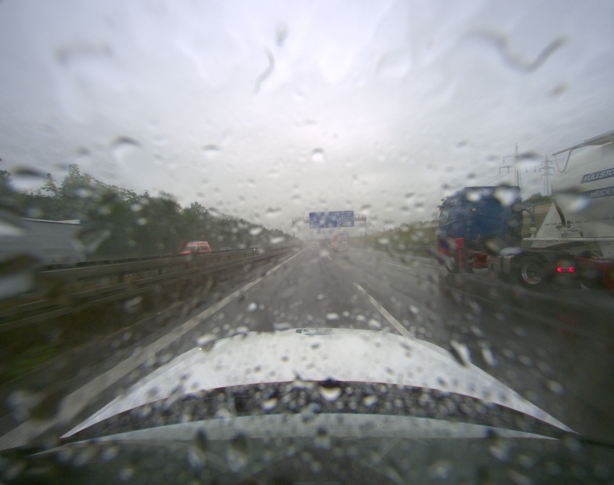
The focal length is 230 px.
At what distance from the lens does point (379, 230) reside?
65.0 metres

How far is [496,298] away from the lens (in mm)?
8195

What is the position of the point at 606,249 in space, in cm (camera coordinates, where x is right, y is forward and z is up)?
(747, 582, -19)

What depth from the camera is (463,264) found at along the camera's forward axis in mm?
9662

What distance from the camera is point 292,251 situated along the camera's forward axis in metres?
66.8

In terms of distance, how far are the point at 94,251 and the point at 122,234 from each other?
18.0 metres

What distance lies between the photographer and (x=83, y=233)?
729 inches

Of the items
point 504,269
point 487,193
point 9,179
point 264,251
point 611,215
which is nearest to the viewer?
point 611,215

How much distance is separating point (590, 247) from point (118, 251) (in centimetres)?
4557

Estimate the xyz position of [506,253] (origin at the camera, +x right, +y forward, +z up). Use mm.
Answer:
(7100, 8376, -455)

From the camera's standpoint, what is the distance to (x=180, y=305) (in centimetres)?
604

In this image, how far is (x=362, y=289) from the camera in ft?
23.9

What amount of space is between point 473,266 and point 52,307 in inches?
457

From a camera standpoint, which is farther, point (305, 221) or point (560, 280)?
point (305, 221)

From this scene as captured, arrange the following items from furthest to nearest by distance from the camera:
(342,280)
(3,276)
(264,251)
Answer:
(342,280) → (264,251) → (3,276)

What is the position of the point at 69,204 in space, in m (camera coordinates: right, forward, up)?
(-30.67, 29.19, 4.60)

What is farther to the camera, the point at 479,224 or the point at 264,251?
the point at 264,251

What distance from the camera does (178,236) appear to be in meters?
49.5

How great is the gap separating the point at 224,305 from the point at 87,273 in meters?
2.68

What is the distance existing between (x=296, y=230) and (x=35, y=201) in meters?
49.0

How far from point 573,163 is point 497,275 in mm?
3707

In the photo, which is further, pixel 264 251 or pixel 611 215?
pixel 264 251

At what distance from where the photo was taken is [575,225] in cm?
613
